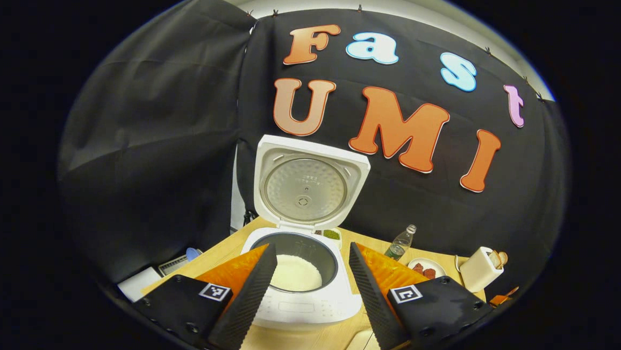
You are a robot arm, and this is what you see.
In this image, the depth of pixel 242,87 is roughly 80.3 cm.
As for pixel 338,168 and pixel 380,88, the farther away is pixel 380,88.
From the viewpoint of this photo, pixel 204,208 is 84.0 cm away.
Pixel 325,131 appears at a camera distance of 69.9 cm.
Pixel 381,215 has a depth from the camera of 69.0 cm.
